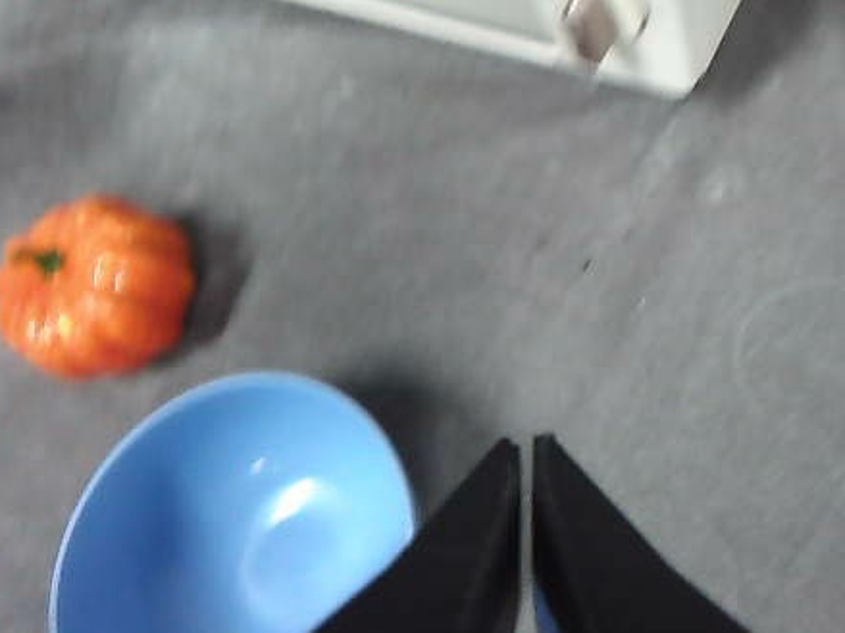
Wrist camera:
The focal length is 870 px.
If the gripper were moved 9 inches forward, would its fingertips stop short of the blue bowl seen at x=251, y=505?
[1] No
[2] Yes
1
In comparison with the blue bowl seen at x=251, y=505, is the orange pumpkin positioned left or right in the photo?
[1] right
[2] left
2
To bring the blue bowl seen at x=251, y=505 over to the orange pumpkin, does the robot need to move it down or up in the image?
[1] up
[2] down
1
